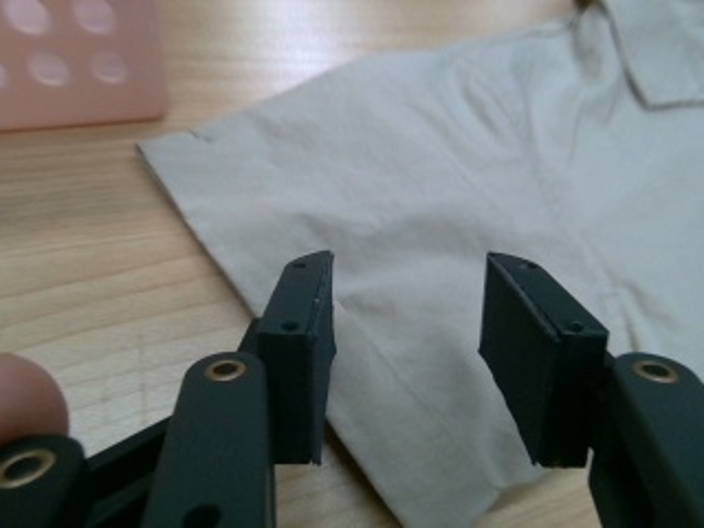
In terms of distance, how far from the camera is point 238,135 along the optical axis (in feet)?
0.526

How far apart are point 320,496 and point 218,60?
157mm

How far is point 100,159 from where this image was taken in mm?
146

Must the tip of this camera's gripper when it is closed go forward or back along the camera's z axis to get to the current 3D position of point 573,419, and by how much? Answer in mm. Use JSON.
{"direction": "back", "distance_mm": 41}

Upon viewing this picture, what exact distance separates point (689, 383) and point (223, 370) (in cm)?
6.4

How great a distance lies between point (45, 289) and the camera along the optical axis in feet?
0.392

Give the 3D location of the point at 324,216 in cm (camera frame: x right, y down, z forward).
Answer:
(-0.8, -1.4, 14.5)

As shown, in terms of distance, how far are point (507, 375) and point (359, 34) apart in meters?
0.174

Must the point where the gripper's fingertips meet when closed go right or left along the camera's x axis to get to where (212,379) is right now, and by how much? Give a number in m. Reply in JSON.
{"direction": "left", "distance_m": 0.032}

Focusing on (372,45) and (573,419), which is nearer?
(573,419)

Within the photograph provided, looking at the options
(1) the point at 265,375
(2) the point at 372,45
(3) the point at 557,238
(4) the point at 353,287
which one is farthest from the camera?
(2) the point at 372,45

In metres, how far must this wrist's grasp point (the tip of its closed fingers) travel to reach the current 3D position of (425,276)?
0.026

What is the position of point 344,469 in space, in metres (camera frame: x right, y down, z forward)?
(-0.002, 0.045, 0.105)

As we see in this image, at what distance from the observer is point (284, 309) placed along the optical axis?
7.7 centimetres

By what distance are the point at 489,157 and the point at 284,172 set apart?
0.245 feet

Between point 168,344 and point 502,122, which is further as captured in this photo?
point 502,122

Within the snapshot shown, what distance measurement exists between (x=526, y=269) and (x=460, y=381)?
0.137ft

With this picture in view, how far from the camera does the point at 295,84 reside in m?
0.181

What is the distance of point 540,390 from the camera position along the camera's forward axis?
0.073 m

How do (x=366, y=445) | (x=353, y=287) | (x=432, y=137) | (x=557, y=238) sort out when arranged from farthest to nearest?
(x=432, y=137), (x=557, y=238), (x=353, y=287), (x=366, y=445)

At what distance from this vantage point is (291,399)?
0.235 ft

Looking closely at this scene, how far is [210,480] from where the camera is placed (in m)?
0.049

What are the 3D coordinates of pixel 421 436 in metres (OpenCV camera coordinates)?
(0.016, 0.040, 0.110)

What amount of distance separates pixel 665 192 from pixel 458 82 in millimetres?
91

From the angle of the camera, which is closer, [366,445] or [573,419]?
[573,419]

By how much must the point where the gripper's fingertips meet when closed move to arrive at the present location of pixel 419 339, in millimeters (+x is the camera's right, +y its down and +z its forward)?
(4, 12, 12)

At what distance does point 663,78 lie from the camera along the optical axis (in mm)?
219
